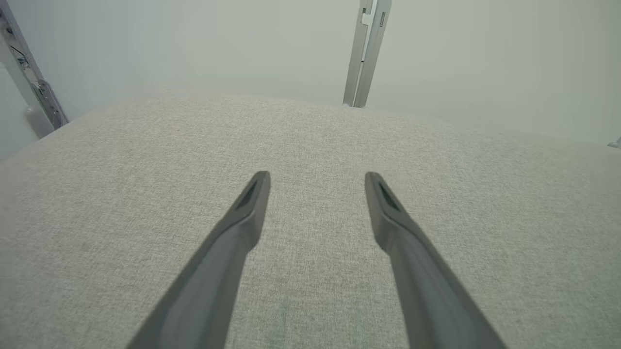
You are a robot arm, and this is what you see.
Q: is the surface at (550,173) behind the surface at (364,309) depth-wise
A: yes
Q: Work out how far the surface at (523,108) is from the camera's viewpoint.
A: about 727 mm
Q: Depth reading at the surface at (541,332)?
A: about 153 mm
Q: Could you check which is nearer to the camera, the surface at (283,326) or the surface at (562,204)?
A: the surface at (283,326)
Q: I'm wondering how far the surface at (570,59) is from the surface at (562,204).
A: about 694 mm
